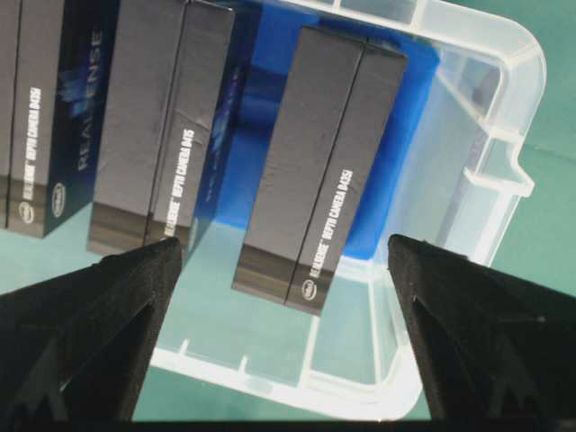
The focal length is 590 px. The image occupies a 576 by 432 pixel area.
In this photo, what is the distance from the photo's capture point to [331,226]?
0.301 meters

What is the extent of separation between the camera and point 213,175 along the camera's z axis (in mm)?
347

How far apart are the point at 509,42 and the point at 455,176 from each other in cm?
6.7

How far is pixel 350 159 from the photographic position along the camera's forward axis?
0.287 m

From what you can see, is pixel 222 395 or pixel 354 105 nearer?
pixel 354 105

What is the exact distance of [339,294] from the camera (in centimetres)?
36.6

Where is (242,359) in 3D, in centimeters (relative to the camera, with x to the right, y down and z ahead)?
(-2.1, 6.8, 29.4)

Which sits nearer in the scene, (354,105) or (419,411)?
(354,105)

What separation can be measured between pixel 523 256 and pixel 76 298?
36.7cm

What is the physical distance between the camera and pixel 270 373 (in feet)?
0.952

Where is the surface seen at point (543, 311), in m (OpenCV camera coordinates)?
(0.042, 0.014, 0.095)

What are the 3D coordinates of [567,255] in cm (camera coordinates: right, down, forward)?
(19.6, 2.2, 40.4)

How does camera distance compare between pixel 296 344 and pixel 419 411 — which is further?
pixel 419 411

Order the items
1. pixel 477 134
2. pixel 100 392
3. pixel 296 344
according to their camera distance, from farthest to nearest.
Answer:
1. pixel 296 344
2. pixel 477 134
3. pixel 100 392

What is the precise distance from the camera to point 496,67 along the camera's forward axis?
0.233 meters

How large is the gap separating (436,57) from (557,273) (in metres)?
0.181

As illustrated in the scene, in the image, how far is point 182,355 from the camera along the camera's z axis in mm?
287

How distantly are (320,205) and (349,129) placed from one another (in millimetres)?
42

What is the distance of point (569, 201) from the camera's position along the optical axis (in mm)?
390

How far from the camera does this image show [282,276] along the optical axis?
12.36 inches

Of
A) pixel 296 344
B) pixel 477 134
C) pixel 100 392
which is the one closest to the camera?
pixel 100 392

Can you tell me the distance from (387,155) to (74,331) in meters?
0.298

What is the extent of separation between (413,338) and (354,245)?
0.256 meters
